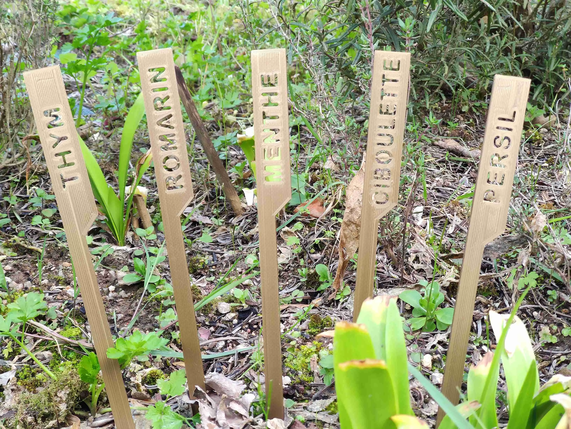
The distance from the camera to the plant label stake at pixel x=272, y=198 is 339 mm.
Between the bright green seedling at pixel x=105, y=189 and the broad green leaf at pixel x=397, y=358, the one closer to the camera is the broad green leaf.
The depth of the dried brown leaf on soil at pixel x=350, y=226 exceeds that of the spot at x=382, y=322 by 122 mm.
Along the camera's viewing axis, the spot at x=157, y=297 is 476 mm out.
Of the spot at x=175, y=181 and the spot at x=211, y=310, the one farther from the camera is the spot at x=211, y=310.
